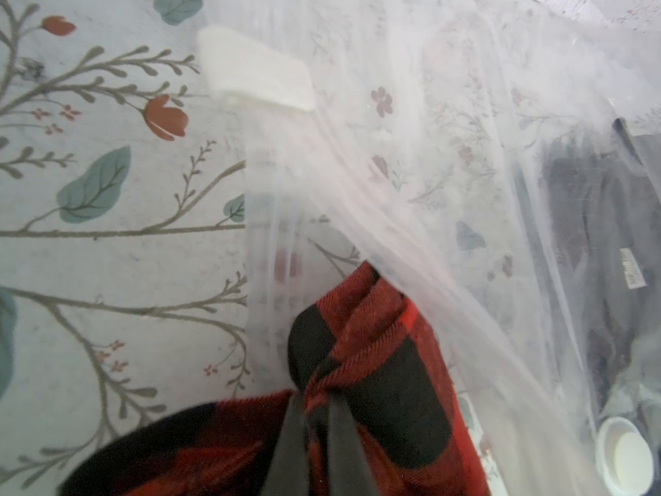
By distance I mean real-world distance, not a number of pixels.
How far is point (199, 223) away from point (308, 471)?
85 mm

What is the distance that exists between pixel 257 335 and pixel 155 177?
0.066m

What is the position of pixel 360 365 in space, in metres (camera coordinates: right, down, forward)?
(0.009, 0.032, 0.088)

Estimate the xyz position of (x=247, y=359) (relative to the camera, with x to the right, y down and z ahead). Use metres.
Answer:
(-0.032, 0.039, 0.114)

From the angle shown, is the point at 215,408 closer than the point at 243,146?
Yes

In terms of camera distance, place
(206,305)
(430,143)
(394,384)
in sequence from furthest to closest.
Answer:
(430,143), (206,305), (394,384)

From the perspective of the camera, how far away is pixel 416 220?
16.1 centimetres

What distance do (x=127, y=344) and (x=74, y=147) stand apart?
0.064m

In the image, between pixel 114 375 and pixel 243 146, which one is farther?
pixel 243 146

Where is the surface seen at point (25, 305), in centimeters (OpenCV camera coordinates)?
(-9.1, 1.6, 8.7)

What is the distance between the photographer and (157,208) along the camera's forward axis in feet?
0.348

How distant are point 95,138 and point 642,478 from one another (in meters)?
0.399

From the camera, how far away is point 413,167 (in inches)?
6.47

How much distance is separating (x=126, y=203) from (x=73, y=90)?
0.039m

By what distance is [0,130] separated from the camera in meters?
0.089

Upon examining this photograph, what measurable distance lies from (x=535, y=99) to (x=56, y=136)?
288 mm

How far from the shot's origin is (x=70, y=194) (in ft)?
0.312

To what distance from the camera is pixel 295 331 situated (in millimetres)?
106

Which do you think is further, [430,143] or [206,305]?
[430,143]

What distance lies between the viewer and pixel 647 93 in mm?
335

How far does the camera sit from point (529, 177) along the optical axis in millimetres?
212

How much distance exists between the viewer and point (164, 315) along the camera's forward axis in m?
0.103

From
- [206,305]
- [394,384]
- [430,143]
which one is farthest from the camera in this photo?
[430,143]
